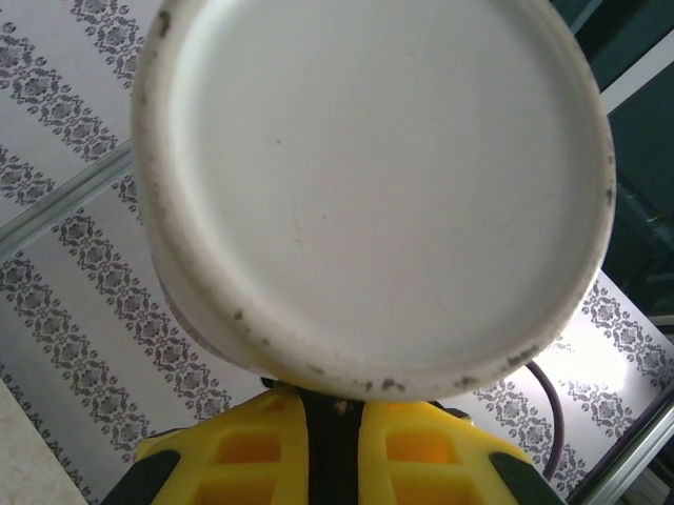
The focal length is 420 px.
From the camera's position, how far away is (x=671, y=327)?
213.7 centimetres

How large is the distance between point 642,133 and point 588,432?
6.125 ft

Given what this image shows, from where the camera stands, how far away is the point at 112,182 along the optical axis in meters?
0.80

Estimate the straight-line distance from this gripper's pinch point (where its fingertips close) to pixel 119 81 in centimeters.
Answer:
73.8

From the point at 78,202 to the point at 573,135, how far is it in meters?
0.89

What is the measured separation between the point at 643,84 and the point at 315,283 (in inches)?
78.09

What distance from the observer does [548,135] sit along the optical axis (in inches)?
2.59

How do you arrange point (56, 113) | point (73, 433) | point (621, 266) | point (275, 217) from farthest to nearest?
point (621, 266) > point (73, 433) > point (56, 113) > point (275, 217)

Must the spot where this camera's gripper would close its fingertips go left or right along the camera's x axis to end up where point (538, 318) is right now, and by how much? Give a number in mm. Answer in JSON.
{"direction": "right", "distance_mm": 29}

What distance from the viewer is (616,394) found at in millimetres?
756

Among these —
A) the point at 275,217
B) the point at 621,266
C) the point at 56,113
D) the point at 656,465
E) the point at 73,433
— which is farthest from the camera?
the point at 621,266

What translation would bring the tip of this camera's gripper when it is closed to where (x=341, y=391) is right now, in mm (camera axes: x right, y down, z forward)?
(1, -17, -42)

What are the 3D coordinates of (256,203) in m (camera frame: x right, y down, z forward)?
(-0.010, -0.007, 0.054)

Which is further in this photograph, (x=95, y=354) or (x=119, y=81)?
(x=95, y=354)

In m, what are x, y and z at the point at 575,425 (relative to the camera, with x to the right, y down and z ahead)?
(0.443, 0.306, 0.740)

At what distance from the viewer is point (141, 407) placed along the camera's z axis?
713 millimetres

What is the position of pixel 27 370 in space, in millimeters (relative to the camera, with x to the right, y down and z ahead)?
(-528, 201, 715)

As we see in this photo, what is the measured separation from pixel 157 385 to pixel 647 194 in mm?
2504

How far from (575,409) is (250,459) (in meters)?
0.85

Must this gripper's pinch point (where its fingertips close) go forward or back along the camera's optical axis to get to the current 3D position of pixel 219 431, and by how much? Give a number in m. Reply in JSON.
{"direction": "back", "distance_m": 0.023}

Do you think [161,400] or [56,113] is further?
[161,400]

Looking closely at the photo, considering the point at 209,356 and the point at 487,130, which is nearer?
the point at 487,130

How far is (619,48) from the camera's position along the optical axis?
1.77 metres

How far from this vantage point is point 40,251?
762 mm

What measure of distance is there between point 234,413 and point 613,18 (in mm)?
2305

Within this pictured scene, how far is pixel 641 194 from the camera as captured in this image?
85.80 inches

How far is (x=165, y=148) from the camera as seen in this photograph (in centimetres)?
5.1
